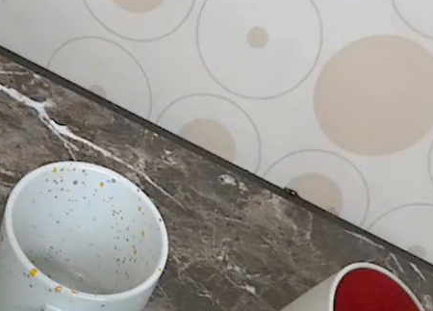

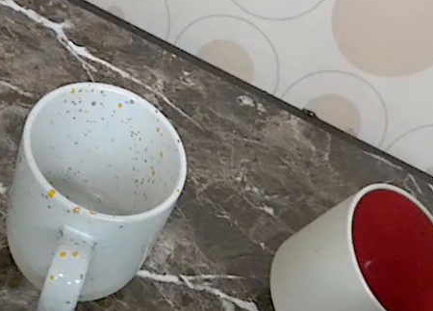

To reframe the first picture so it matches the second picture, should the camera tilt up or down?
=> Down.
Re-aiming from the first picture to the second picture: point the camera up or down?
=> Down.
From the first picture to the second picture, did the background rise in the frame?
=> Yes.
